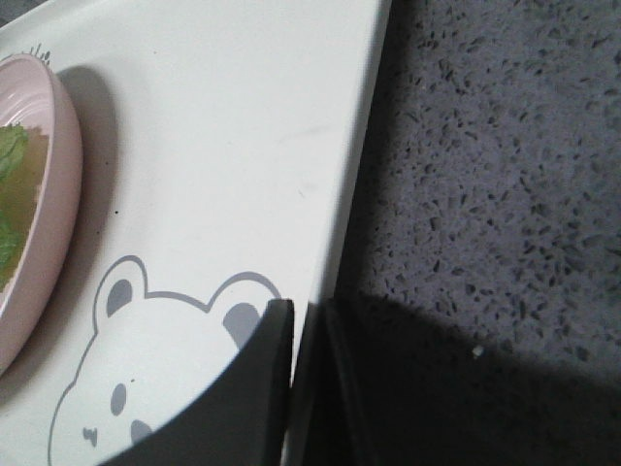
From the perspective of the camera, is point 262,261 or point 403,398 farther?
point 262,261

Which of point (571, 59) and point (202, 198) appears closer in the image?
point (571, 59)

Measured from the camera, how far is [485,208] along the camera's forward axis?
11.8 cm

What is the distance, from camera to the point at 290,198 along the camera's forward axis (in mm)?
108

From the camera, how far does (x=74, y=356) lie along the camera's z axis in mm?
191

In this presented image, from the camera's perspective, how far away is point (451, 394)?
104mm

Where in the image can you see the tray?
(244, 126)

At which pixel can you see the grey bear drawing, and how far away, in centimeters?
(146, 369), 16.4 centimeters

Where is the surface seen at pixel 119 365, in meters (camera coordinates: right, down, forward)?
(-0.069, 0.054, 0.173)

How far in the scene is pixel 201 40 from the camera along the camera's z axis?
20.8 centimetres

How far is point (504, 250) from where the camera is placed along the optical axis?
11.3cm

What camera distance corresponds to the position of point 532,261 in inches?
4.28

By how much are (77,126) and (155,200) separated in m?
0.059

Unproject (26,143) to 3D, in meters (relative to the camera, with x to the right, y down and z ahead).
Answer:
(-0.148, -0.038, 0.250)

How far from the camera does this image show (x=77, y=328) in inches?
7.71

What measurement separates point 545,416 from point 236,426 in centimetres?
6.9

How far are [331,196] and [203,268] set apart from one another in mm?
72

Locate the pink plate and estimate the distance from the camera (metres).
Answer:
(58,174), 0.194 metres

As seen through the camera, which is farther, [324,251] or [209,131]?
[209,131]

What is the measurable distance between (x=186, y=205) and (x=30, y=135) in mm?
132

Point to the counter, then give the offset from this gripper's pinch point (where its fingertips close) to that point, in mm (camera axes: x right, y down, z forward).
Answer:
(505, 146), offset (47, -47, -1)
